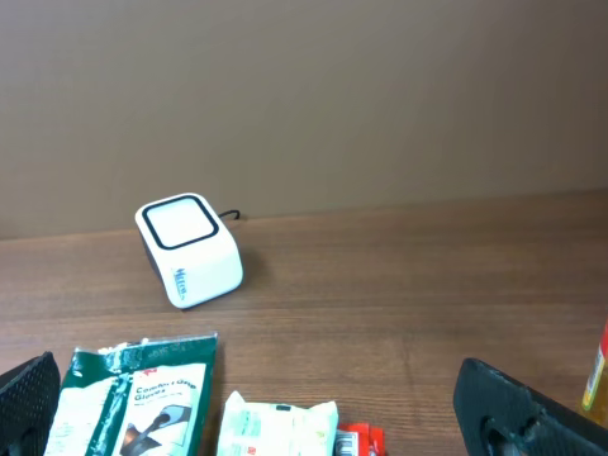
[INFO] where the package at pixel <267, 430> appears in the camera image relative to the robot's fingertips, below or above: Below.
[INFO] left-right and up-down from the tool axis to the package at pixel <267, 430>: Right: 7 mm and down: 161 mm.
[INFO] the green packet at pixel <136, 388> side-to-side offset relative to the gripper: Left: 98 mm.
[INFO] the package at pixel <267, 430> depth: 268 mm.
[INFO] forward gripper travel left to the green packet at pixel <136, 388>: 173 mm.
